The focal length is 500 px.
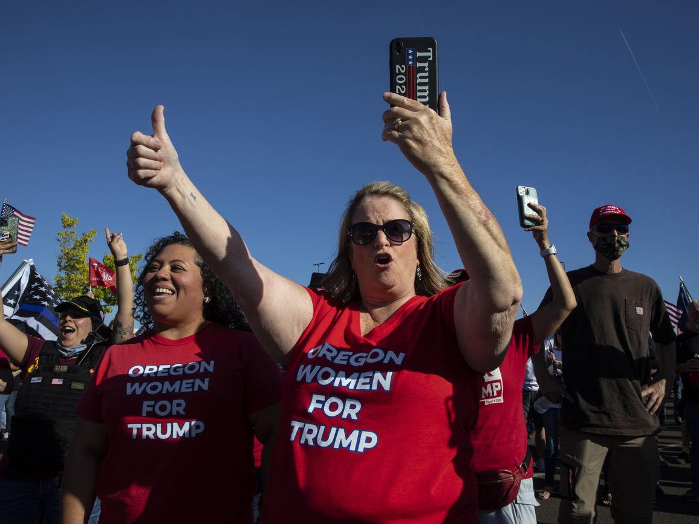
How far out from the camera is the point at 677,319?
13497 mm

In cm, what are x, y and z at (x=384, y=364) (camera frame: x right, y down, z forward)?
(11, 33, 161)

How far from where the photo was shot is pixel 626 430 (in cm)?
344

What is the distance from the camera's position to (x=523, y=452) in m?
2.75

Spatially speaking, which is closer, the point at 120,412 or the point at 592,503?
the point at 120,412

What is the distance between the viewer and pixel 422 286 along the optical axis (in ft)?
7.03

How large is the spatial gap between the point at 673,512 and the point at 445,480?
5628 mm

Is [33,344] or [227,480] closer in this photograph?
[227,480]

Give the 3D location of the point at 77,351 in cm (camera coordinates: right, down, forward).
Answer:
(-197, 65, 355)

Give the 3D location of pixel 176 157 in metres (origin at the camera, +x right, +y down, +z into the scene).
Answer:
(-0.55, -0.34, 1.58)

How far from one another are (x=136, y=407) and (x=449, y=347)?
142 centimetres

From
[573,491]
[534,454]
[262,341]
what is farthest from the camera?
[534,454]

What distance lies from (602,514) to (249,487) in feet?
16.2

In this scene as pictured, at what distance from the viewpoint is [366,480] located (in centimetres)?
146

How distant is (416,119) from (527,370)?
7.07m

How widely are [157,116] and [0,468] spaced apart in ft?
9.24

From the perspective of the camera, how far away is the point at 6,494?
2.98 meters

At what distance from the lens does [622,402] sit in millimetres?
3494

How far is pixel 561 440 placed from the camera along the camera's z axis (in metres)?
3.67

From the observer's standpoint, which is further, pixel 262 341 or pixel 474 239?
pixel 262 341

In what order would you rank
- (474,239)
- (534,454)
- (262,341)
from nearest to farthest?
1. (474,239)
2. (262,341)
3. (534,454)

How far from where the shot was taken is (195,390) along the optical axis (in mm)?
2201

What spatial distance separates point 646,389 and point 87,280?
24904 mm
